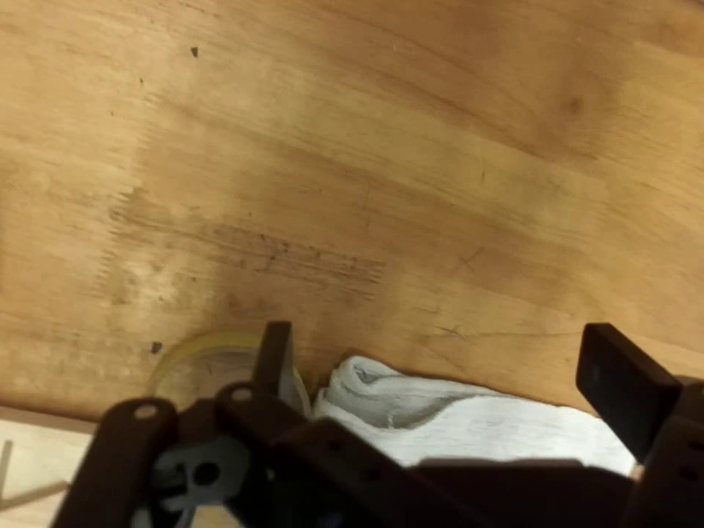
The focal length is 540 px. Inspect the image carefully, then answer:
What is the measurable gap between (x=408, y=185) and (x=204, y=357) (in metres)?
0.131

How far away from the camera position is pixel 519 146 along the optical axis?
28.7cm

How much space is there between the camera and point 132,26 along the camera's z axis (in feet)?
0.777

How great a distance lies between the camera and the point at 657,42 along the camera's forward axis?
0.294m

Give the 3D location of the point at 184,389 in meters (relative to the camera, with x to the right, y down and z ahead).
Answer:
(-0.079, 0.059, 0.251)

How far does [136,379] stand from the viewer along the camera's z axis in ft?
0.861

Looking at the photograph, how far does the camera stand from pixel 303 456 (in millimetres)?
88

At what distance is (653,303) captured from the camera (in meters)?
0.323

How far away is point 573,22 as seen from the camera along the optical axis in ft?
0.923

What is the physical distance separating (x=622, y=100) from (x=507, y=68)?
7.0 centimetres

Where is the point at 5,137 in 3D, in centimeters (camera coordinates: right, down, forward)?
(-15.2, -5.6, 23.3)

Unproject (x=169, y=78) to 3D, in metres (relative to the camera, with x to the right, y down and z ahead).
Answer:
(-0.083, -0.085, 0.243)

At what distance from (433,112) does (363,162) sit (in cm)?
4.4

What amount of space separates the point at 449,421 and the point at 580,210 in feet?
0.448

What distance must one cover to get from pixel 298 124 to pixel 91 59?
0.312 ft

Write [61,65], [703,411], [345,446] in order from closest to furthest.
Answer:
1. [345,446]
2. [703,411]
3. [61,65]

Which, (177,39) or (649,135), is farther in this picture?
(649,135)

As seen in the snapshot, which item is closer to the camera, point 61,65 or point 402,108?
point 61,65

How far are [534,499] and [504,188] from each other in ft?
0.725

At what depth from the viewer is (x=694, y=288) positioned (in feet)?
1.073

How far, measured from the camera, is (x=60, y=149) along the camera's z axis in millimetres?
238

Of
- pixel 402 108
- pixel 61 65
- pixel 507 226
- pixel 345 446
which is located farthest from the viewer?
pixel 507 226

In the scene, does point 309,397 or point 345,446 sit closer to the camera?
point 345,446
